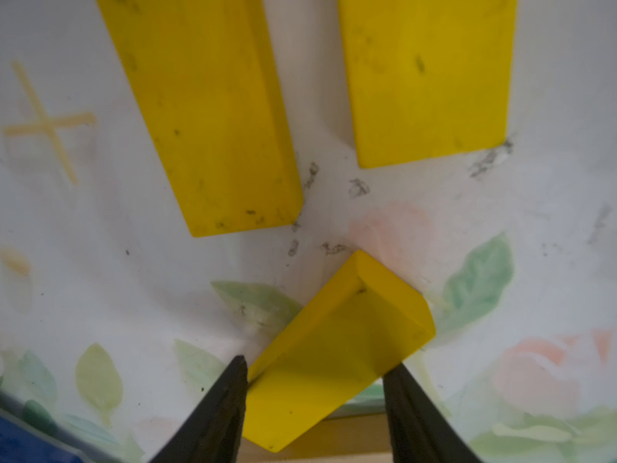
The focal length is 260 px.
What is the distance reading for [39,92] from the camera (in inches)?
2.97

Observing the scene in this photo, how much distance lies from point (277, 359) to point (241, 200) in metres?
0.06

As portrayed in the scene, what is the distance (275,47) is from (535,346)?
0.391 feet

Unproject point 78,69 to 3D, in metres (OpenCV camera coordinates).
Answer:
(-0.062, -0.041, 0.071)

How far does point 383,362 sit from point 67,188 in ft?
0.38

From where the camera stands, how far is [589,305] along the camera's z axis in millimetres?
78

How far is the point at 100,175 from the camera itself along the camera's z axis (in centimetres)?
8.5

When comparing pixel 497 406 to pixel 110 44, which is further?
pixel 497 406

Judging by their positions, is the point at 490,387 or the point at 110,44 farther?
the point at 490,387

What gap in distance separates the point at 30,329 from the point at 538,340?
0.697ft

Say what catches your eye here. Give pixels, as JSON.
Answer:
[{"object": "yellow block", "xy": [341, 352]}]

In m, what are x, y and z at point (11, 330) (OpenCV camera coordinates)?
(-0.141, 0.044, 0.130)

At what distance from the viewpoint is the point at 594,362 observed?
0.285 ft

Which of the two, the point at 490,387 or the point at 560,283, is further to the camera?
the point at 490,387

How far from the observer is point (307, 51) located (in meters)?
0.06

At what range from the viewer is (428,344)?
0.09m

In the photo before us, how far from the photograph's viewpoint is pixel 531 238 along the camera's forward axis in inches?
2.82

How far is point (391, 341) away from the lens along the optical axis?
3.11 inches
